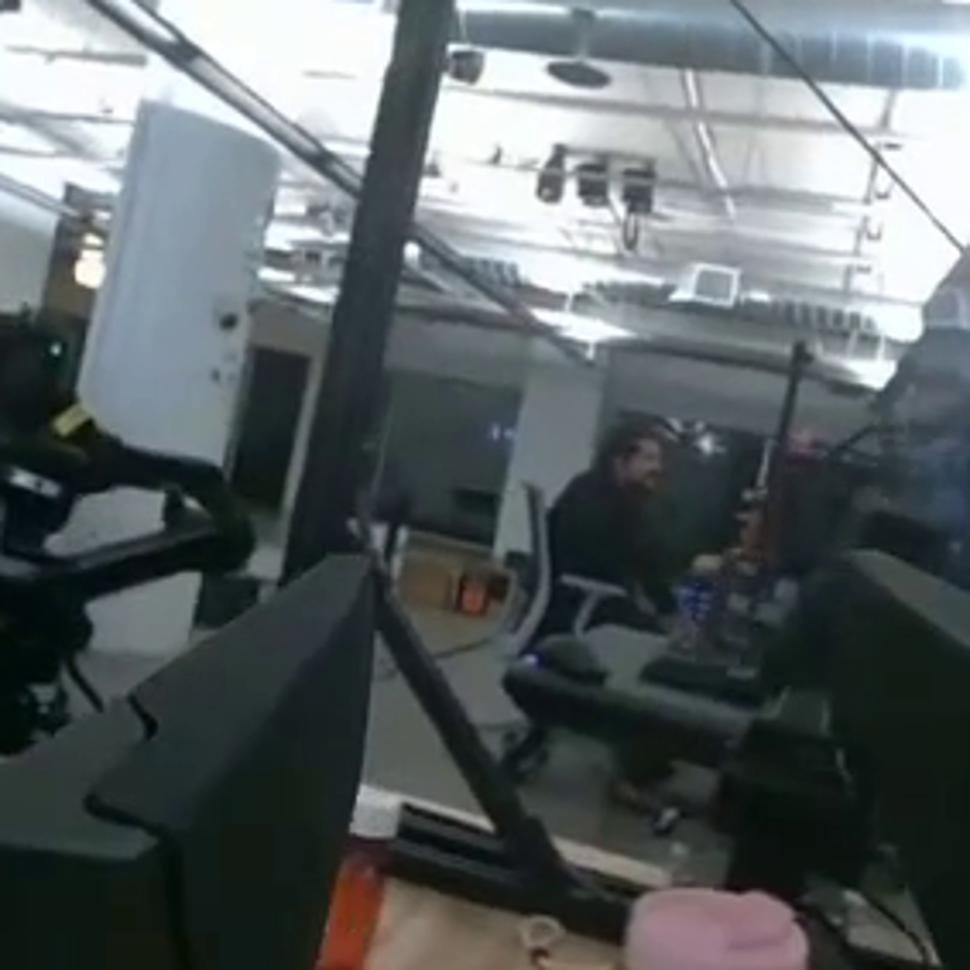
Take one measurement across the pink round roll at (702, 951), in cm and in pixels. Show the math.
Real size ~ 9.2 cm
Opposite edges: (625, 951), (807, 951)
Size in pixels = 807 - 625 = 182 px
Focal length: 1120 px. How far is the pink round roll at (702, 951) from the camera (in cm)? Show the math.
Distance = focal length * real size / size in pixels = 1120 * 9.2 / 182 = 56.6 cm
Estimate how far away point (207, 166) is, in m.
4.087
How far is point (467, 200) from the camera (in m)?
4.964
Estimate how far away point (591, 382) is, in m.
4.833
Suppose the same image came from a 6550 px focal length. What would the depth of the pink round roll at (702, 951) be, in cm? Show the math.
Distance = focal length * real size / size in pixels = 6550 * 9.2 / 182 = 331.1 cm
